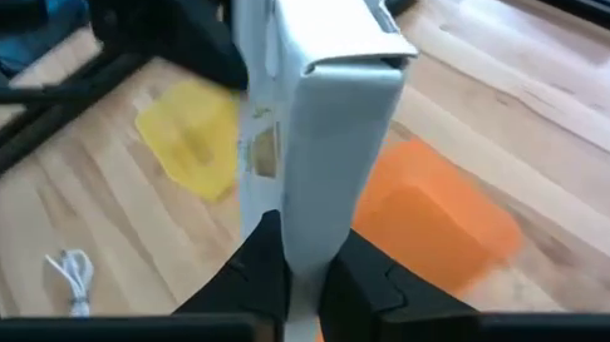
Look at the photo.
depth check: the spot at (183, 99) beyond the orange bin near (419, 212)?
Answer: Yes.
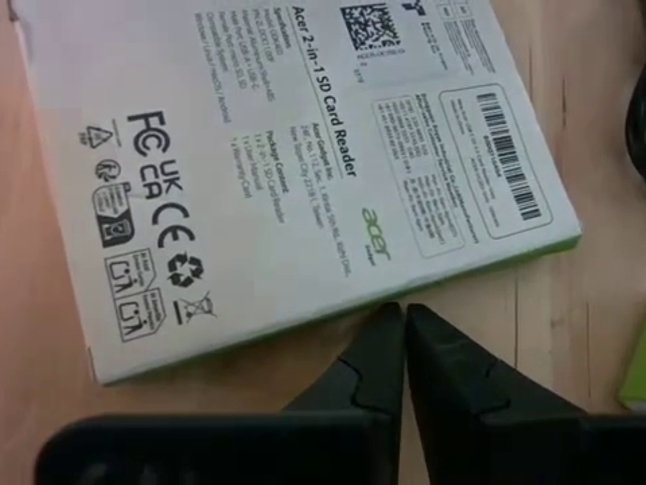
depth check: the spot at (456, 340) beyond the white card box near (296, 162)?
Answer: No.
